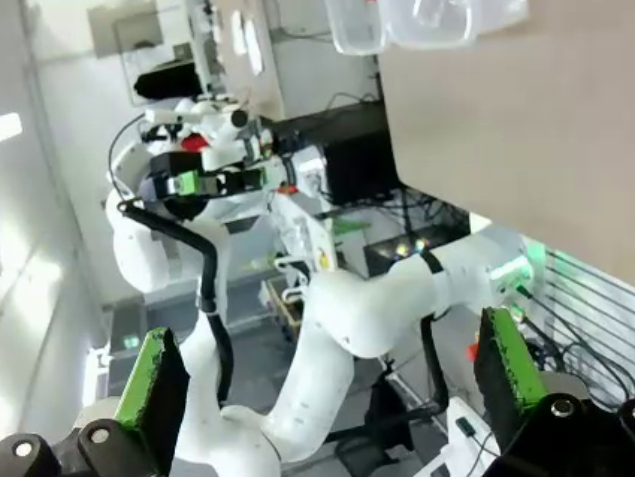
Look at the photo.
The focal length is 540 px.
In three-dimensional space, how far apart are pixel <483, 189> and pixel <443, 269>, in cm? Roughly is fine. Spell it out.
nineteen centimetres
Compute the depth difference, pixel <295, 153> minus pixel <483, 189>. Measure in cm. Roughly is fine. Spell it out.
one hundred thirty-three centimetres
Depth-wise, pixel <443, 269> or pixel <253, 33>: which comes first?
pixel <443, 269>
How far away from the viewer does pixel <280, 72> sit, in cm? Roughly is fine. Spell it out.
two hundred four centimetres
